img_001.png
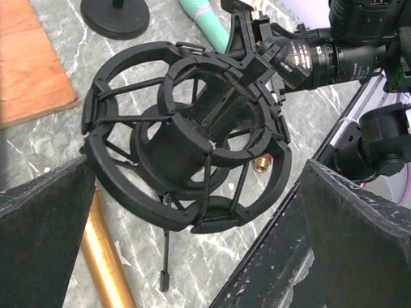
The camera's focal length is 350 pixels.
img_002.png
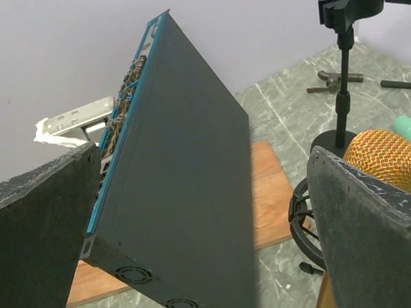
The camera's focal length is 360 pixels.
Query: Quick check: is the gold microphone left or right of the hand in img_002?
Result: Right.
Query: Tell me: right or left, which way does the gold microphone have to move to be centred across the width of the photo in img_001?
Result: Right.
